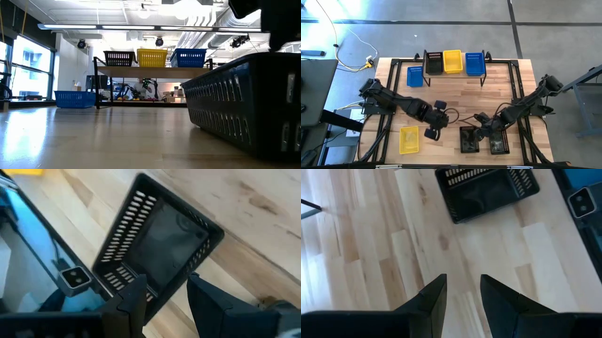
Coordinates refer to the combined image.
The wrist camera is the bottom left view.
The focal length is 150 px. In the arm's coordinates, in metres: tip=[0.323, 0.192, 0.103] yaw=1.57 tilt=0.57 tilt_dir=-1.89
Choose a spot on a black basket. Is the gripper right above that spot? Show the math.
Black basket: pixel (160, 258)
Where the gripper would land: (203, 255)
Error right in the image ≈ -0.062 m
Error up in the image ≈ -0.010 m
Image right, in the arm's axes = (cos(yaw), sin(yaw)) = (cos(1.57), sin(1.57)) = (0.001, 1.000)
Image up, in the arm's axes = (-sin(yaw), cos(yaw)) = (-1.000, 0.001)
Move = error right × image right + error up × image up = -0.062 × (0.001, 1.000) + (-0.010) × (-1.000, 0.001) = (0.010, -0.062) m
Goal = tip + move = (0.323, 0.192) + (0.010, -0.062) = (0.333, 0.130) m
Distance to move = √(0.010² + (-0.062)²) = 0.063 m
Lined up (within 0.02 m)? 0.063 ≥ 0.02, so no
